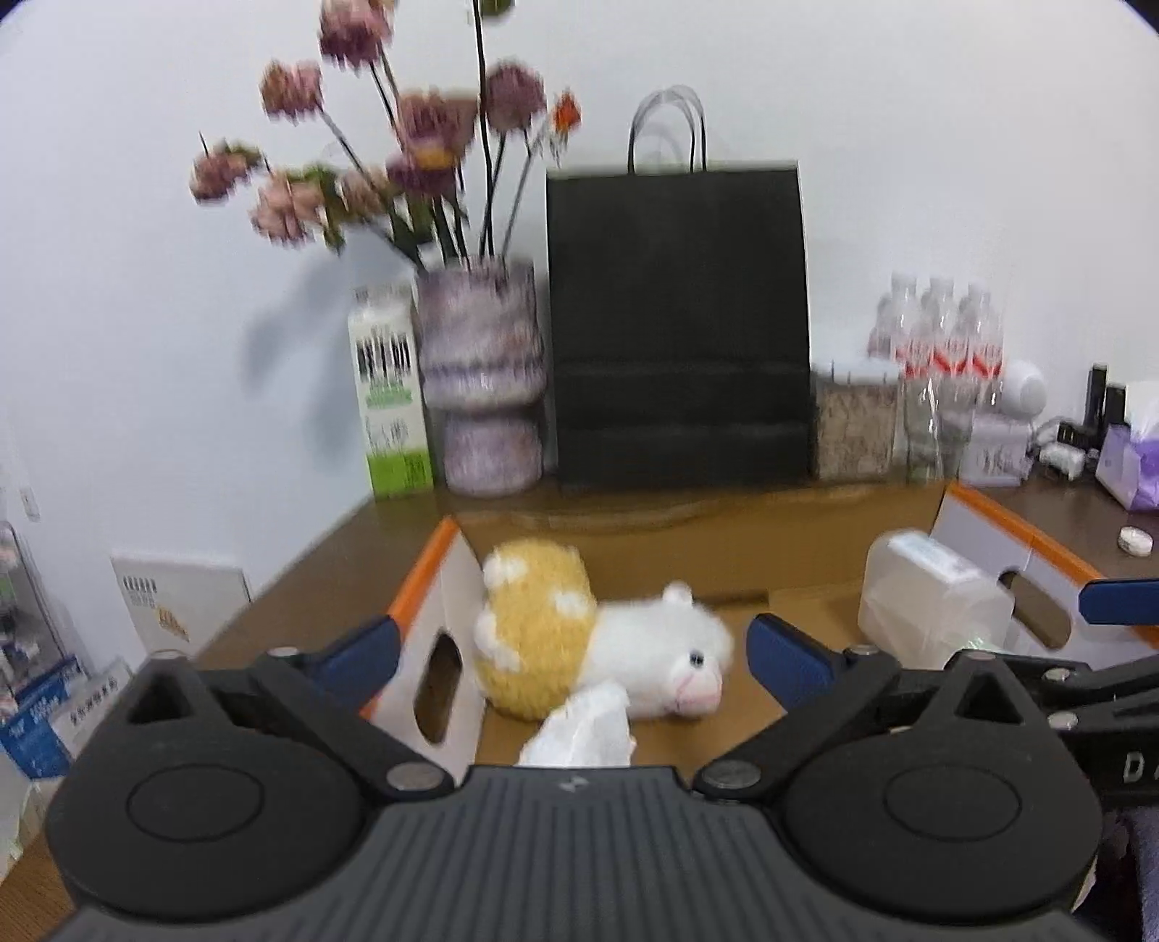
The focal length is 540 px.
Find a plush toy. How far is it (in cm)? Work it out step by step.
Position in the image: (545, 639)
Edges: (476, 622), (731, 656)
Apparent size = sqrt((731 - 476)^2 + (656 - 622)^2) = 257 px
True size: about 11.8 cm
Depth = focal length * true size / apparent size = 540 * 11.8 / 257 = 24.8 cm
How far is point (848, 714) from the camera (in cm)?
7.2
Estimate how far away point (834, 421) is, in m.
0.516
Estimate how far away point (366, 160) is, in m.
0.568
